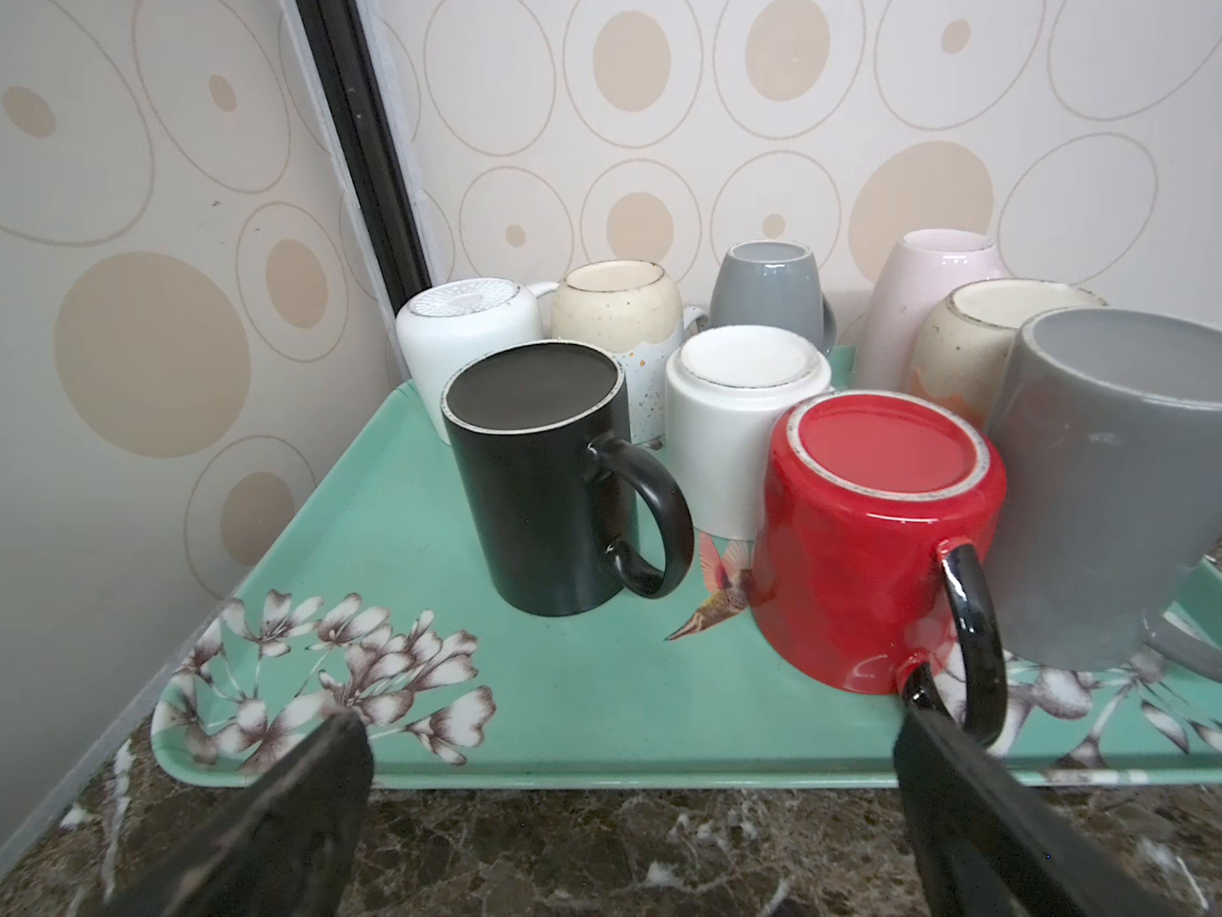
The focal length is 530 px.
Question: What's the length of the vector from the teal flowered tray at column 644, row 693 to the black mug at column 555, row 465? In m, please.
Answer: ~0.095 m.

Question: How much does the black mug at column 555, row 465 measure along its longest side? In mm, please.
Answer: ~119 mm.

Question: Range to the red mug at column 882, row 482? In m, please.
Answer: ~0.183 m.

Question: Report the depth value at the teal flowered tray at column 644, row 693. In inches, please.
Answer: ~8.6 in.

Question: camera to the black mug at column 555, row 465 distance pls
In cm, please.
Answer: ~21.1 cm.

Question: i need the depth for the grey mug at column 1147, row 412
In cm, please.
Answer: ~15.7 cm.

